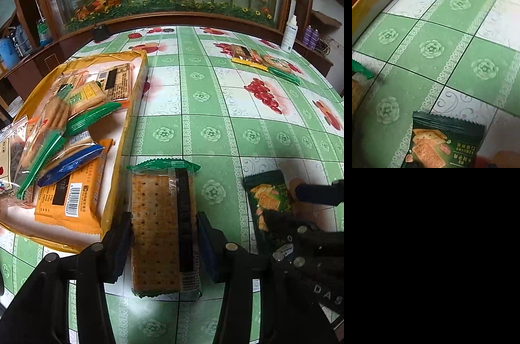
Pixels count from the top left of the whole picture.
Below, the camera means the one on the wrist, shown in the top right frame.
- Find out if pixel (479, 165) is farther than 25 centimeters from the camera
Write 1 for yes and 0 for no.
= 0
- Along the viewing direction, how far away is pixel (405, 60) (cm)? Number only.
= 17
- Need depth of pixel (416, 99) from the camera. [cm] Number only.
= 15
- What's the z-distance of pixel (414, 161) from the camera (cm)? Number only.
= 12
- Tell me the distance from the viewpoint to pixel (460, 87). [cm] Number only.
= 15
